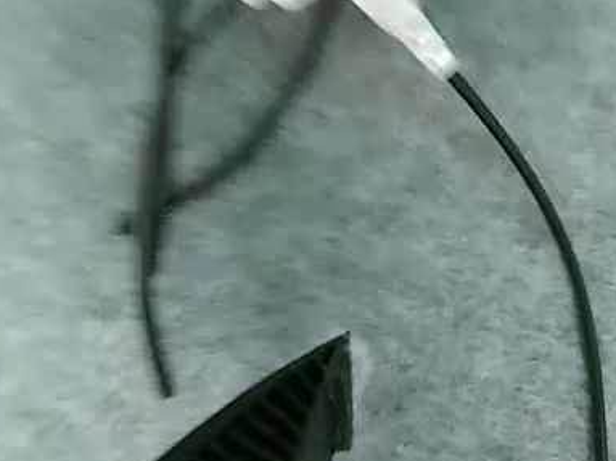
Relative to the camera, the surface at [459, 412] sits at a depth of 202 mm.
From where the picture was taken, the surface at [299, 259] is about 209 mm away.
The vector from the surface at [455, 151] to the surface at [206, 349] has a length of 93 mm.
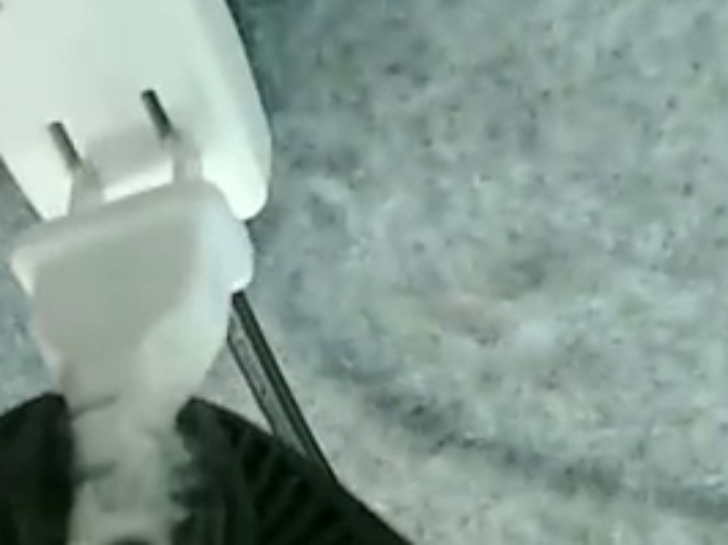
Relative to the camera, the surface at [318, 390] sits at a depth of 185 mm.
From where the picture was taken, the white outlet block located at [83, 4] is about 133 mm away.
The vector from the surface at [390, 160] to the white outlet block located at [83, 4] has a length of 49 mm.
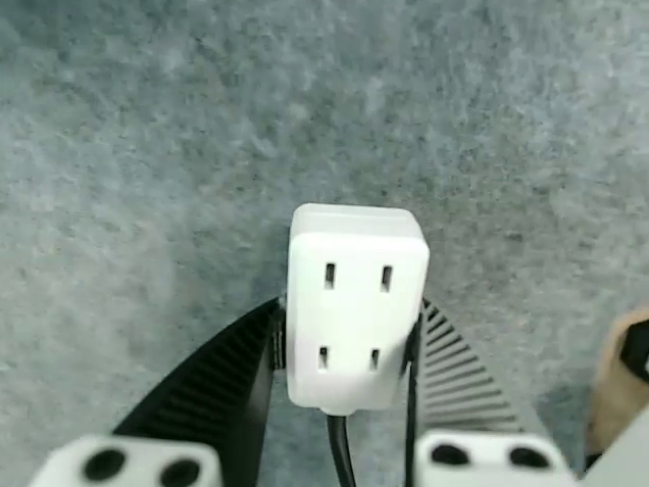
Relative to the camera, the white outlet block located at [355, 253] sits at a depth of 106 mm.
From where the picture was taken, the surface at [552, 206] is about 131 mm away.
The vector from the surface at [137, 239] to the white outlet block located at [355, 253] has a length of 89 mm.
